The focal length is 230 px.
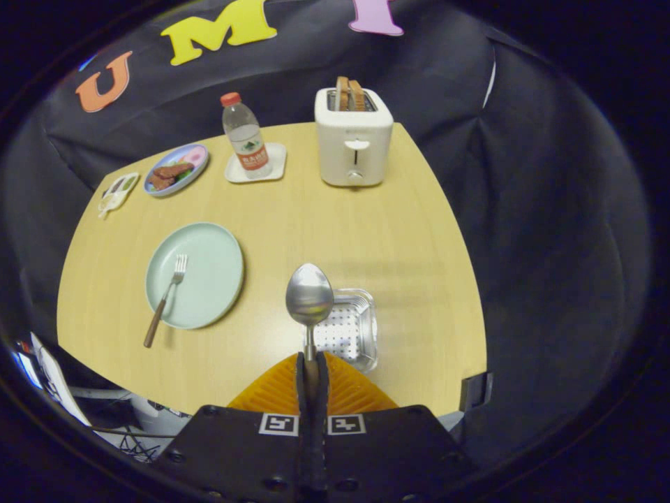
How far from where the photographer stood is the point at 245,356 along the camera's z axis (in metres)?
0.28

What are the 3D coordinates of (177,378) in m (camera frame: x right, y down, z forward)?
(-0.262, 0.249, 0.248)

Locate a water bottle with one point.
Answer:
(246, 137)

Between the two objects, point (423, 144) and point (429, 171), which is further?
point (423, 144)

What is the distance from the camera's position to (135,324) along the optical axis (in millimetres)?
282

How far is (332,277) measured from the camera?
352 millimetres

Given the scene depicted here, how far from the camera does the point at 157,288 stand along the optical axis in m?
0.31

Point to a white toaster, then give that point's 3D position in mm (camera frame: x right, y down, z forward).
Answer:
(354, 137), at (33, -202, 305)

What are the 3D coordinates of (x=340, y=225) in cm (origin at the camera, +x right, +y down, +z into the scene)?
(1.1, -5.3, 39.8)

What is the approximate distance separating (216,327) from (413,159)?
1.946 ft

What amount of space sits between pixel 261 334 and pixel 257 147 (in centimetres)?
37.7

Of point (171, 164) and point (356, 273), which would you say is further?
point (171, 164)

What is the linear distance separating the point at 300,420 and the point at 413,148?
0.65 m

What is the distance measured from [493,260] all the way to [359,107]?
756 millimetres

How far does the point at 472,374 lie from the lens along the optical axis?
273 mm

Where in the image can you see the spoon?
(310, 297)

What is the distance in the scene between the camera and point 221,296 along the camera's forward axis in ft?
1.05

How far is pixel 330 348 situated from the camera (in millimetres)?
290

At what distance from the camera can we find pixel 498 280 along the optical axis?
679 mm

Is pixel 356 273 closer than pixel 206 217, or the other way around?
pixel 356 273
